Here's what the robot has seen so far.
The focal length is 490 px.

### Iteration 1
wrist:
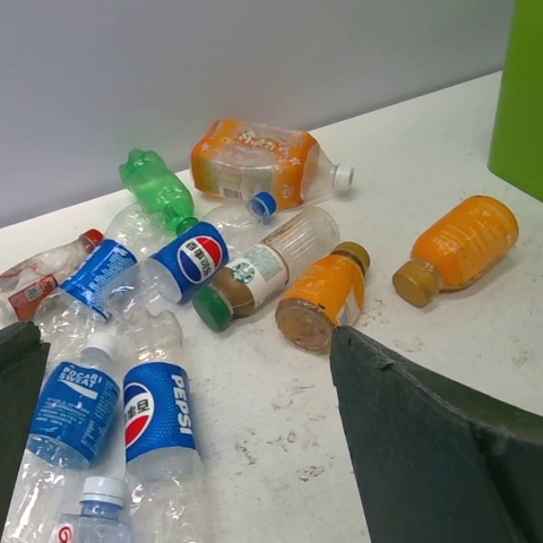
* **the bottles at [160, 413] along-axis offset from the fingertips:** 76 millimetres
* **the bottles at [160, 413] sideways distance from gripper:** Left: 27 millimetres

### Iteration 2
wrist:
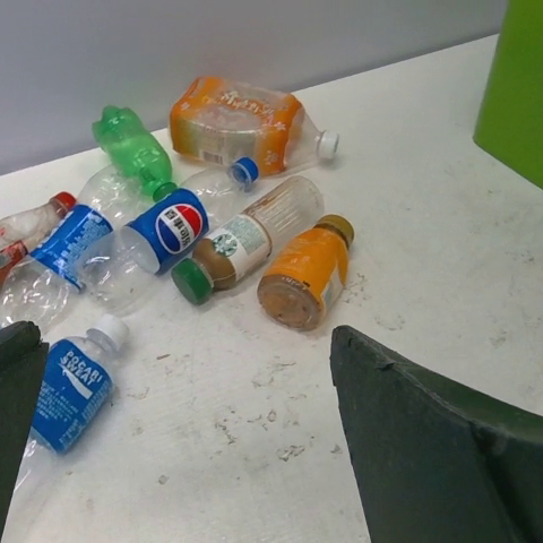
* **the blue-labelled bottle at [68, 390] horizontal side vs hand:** Left

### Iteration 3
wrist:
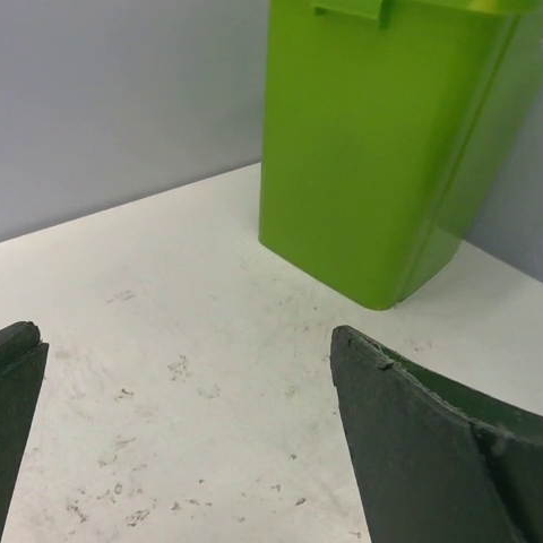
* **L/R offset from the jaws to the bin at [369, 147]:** Right: 181 millimetres
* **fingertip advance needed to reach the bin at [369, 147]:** 360 millimetres
